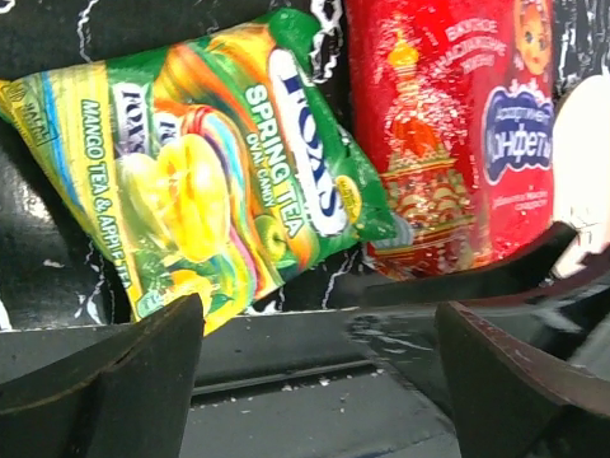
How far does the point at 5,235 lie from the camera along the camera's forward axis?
19.4 cm

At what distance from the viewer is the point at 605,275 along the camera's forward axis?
0.171m

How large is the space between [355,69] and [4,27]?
16.5cm

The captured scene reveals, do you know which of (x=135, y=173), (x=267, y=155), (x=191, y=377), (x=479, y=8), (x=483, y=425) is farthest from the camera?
(x=479, y=8)

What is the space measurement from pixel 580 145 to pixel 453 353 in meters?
0.418

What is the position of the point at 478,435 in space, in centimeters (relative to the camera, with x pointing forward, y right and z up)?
(11.0, 4.0, -4.8)

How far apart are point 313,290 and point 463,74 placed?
0.488ft

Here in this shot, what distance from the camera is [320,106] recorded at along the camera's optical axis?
25.6 centimetres

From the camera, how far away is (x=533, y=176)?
0.354 meters

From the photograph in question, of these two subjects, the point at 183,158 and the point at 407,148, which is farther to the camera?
the point at 407,148

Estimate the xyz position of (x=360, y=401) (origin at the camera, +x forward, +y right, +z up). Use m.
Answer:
(0.317, 0.036, -0.112)

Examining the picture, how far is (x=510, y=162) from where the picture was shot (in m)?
0.335

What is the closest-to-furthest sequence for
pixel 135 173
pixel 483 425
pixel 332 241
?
pixel 483 425
pixel 135 173
pixel 332 241

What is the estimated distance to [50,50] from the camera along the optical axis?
0.199 m

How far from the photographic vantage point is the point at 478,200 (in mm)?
295

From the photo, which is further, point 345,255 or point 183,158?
point 345,255

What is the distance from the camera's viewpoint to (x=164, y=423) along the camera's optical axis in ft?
0.367

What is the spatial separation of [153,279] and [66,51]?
0.097 metres

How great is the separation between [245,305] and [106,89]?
4.35 inches

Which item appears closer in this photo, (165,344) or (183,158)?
(165,344)

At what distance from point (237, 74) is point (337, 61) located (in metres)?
0.091

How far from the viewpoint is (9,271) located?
0.641 ft

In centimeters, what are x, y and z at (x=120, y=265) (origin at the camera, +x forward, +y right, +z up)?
(18.6, -6.8, -1.4)
